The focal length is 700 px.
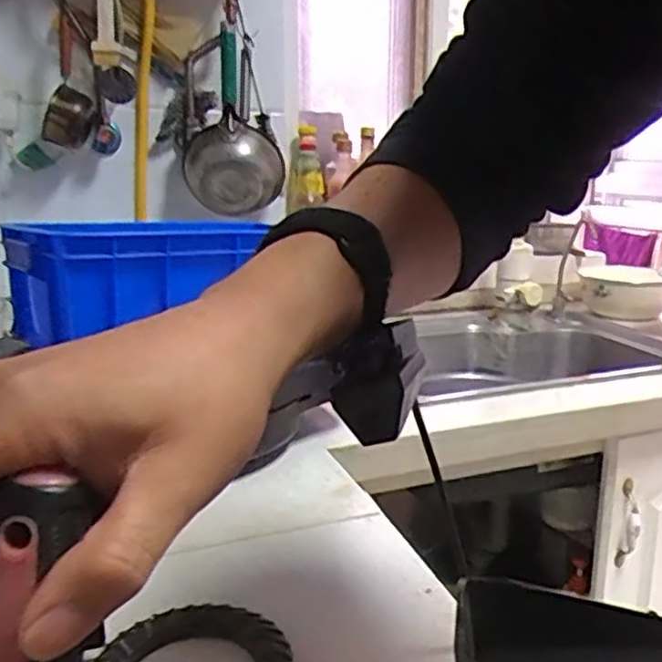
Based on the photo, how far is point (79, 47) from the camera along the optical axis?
1068 millimetres

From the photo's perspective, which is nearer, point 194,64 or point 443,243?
point 443,243

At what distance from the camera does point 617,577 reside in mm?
1034

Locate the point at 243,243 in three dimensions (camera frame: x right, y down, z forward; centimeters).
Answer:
(-8.7, -8.7, 69.8)

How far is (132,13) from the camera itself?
42.20 inches

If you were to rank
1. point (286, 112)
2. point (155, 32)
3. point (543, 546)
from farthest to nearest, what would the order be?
point (543, 546), point (286, 112), point (155, 32)

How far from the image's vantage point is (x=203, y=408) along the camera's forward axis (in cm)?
22.3

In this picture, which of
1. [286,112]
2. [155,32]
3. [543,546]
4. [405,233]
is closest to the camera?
[405,233]

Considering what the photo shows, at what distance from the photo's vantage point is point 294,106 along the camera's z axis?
1286 millimetres

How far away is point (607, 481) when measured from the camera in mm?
1007

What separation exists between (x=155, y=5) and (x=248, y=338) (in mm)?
980

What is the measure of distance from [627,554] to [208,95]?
0.988 meters

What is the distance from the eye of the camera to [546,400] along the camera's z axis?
1136 millimetres

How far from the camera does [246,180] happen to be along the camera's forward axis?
1.148m

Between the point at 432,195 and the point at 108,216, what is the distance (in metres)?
0.981

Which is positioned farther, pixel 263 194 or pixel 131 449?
pixel 263 194

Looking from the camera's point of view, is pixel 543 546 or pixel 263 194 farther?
pixel 543 546

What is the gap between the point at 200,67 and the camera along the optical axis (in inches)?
45.38

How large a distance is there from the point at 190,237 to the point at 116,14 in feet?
1.842

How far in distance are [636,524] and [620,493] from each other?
49mm

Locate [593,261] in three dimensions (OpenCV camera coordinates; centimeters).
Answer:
(58.3, -15.5, 153.4)

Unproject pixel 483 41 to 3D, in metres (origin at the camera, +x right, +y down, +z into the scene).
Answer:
(0.081, -0.154, 0.368)

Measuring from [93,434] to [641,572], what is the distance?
1053 mm
